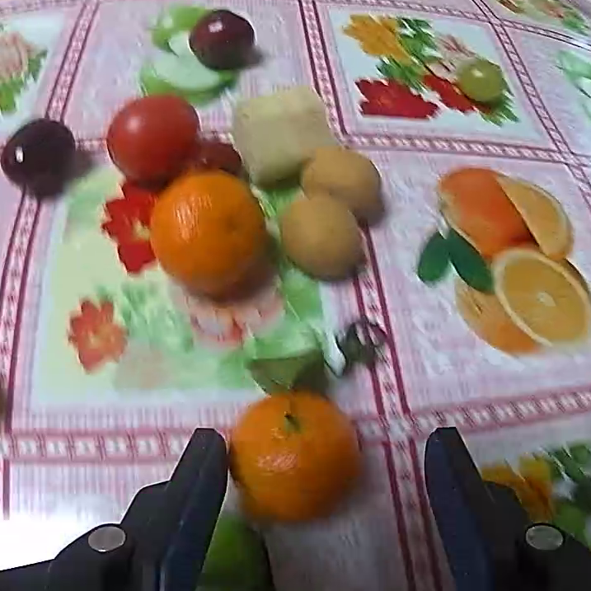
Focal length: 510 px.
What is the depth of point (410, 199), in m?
0.195
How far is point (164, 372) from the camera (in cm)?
14.6
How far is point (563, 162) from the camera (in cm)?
22.8
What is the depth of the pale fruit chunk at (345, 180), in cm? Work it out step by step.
Actual span ≈ 2.9 cm
Edge pixels: (308, 160), (382, 200)
Span in pixels = √((382 - 308)² + (200 - 160)²) = 84 px
Depth = focal length · actual span / span in pixels = 510 · 2.9 / 84 = 17.6 cm
